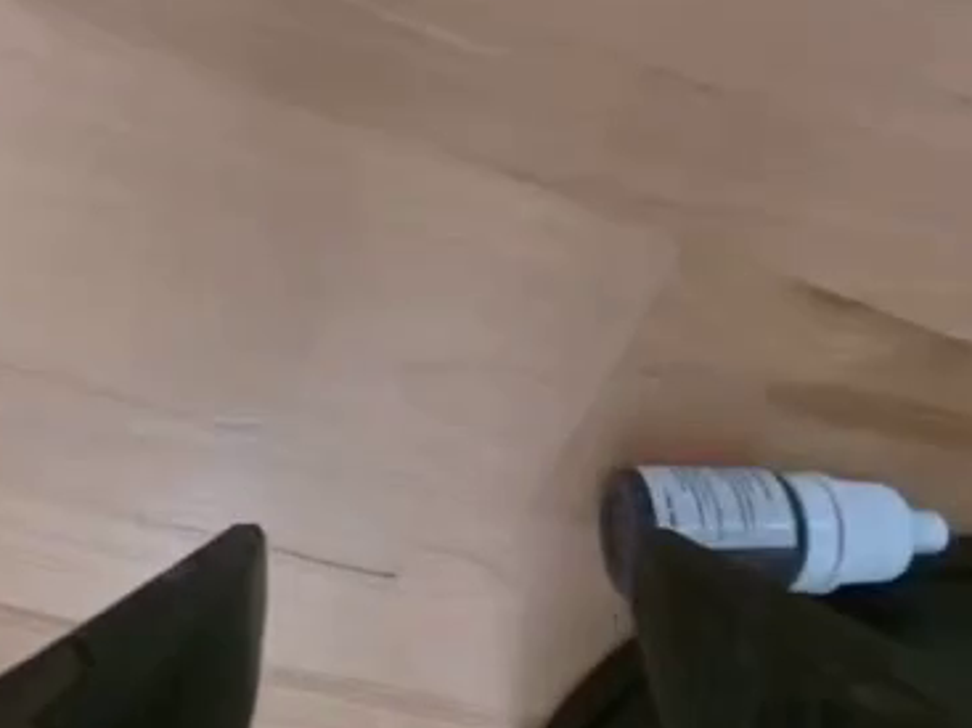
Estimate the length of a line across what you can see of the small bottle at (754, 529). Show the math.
Actual size ≈ 5.2 cm
Edges: (602, 527), (949, 532)
Size in the image = √((949 - 602)² + (532 - 527)²) = 347 px
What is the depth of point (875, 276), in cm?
10.9
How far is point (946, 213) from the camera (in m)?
0.104
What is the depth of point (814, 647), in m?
0.071
